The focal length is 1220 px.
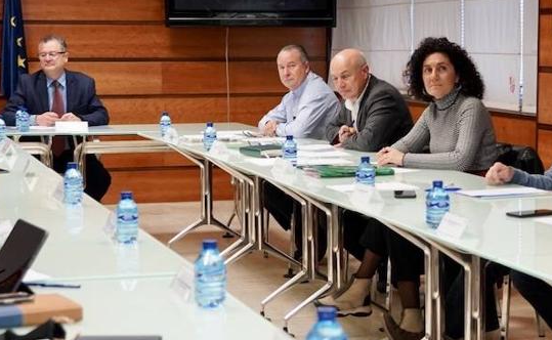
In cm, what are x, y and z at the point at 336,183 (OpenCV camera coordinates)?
(27, 6, 536)

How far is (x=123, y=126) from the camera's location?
8808 millimetres

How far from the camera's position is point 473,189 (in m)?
4.98

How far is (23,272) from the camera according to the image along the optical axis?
2975mm

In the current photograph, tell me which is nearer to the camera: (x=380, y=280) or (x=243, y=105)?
(x=380, y=280)

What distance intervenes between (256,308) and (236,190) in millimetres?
2500

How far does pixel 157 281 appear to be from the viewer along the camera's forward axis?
322 cm

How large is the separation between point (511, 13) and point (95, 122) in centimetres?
313

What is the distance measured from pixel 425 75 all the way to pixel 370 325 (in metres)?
1.29

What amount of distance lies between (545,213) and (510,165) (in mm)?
1620

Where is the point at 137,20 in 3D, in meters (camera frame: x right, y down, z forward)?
(-1.14, -1.24, 10.27)

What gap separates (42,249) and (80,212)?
2.88 ft

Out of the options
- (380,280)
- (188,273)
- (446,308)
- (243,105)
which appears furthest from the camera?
(243,105)

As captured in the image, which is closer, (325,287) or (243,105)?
(325,287)

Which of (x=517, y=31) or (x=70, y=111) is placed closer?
(x=517, y=31)

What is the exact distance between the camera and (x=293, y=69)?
26.5 ft

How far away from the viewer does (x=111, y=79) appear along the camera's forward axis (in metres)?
10.3

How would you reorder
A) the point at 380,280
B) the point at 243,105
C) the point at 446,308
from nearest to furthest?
the point at 446,308 → the point at 380,280 → the point at 243,105

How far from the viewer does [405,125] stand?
6.85 m

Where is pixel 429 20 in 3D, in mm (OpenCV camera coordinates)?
(1100, -1068, 8699)

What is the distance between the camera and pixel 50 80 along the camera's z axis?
8.92 meters

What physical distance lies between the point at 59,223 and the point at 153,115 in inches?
242

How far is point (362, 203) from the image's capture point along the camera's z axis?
4713 mm
